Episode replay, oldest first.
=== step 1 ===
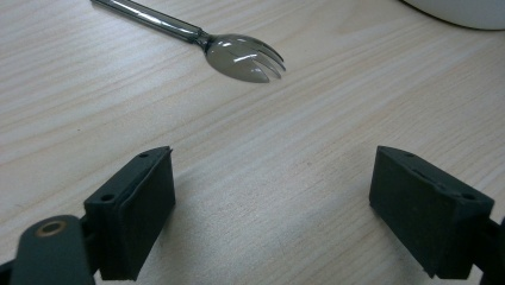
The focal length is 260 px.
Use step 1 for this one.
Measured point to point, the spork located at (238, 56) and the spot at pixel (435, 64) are 111 mm apart.
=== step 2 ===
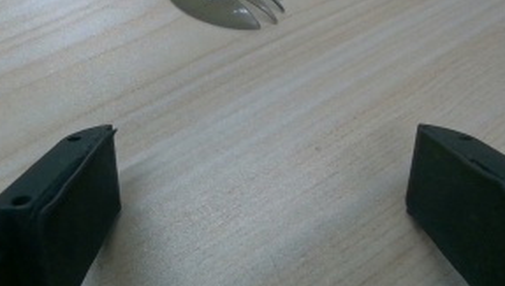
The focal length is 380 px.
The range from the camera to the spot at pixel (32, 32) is 128 mm.
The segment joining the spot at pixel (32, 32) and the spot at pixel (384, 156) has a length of 124 mm.
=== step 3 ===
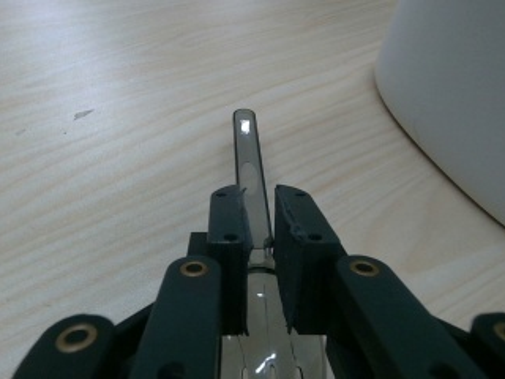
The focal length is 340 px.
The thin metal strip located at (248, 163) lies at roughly 144 mm from the camera.
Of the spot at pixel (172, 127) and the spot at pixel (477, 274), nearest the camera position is the spot at pixel (477, 274).
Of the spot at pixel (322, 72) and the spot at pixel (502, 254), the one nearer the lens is the spot at pixel (502, 254).
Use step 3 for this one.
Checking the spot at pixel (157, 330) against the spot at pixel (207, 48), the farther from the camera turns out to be the spot at pixel (207, 48).
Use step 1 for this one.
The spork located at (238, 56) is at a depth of 144 mm.
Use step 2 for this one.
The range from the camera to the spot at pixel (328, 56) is 131 mm.
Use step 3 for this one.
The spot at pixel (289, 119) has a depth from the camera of 196 mm.
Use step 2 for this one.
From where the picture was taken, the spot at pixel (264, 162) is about 113 mm away.
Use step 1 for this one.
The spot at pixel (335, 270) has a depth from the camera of 94 mm.
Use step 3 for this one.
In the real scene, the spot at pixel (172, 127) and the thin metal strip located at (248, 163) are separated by 61 mm, point to point.
